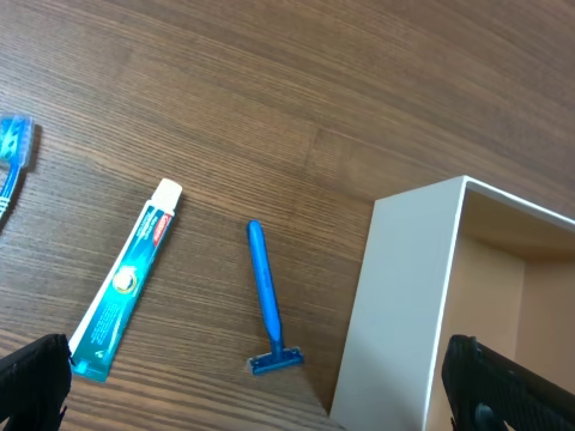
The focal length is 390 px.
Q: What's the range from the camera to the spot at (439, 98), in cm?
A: 39.8 centimeters
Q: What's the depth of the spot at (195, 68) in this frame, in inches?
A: 12.2 inches
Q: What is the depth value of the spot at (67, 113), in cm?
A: 27.0 centimeters
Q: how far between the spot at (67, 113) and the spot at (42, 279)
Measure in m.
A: 0.119 meters
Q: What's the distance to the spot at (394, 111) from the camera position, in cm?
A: 37.5 centimeters
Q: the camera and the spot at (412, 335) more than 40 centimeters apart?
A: no
